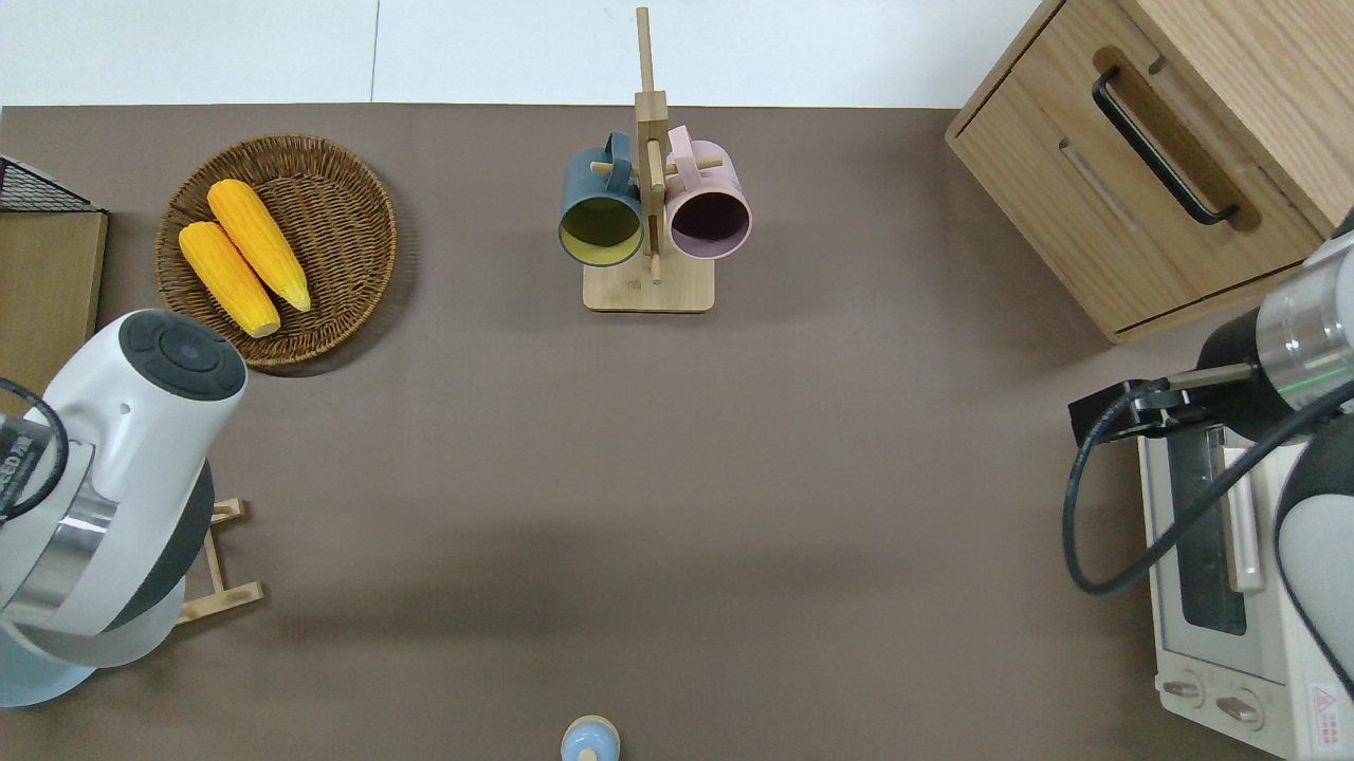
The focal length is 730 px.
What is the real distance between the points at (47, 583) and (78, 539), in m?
0.02
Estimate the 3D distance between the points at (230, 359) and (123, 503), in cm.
9.9
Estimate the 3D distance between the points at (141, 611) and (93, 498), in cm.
7.0
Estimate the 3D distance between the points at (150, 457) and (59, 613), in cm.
8.5
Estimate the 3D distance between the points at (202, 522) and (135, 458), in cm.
5.7
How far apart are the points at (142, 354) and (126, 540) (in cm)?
9.9
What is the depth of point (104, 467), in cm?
38.2
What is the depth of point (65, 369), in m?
0.42
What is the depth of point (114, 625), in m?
0.39
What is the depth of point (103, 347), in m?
0.40
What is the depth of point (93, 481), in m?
0.38
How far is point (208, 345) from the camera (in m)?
0.44
